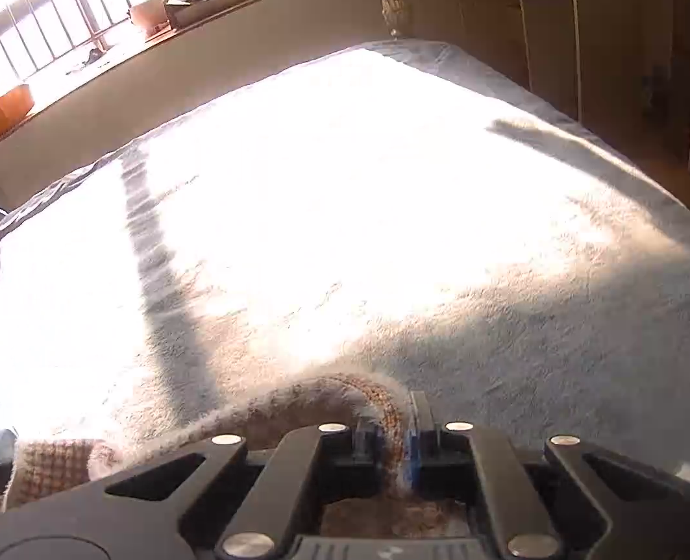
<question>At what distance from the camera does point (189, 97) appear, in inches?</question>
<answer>~74.3 in</answer>
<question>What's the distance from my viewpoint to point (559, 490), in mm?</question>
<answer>~74 mm</answer>
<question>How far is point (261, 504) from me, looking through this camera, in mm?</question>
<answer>~69 mm</answer>
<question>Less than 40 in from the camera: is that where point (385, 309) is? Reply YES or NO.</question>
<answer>YES</answer>
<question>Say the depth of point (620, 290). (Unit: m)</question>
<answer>~0.412 m</answer>
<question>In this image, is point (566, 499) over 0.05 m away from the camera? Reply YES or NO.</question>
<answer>YES</answer>
